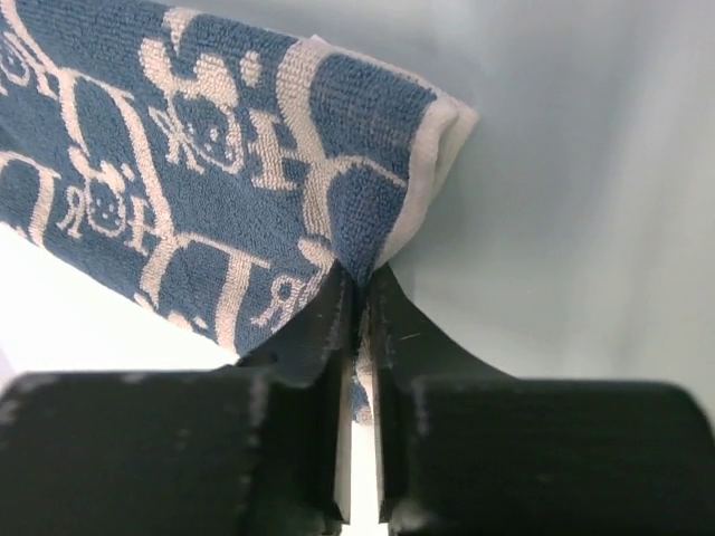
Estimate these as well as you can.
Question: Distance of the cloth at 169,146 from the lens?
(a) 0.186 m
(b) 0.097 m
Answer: a

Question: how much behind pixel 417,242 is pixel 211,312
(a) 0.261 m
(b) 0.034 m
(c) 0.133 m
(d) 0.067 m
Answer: b

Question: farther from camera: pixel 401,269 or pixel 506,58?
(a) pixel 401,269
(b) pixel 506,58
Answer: a

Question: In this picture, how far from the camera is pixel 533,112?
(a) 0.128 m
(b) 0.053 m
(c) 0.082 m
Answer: a

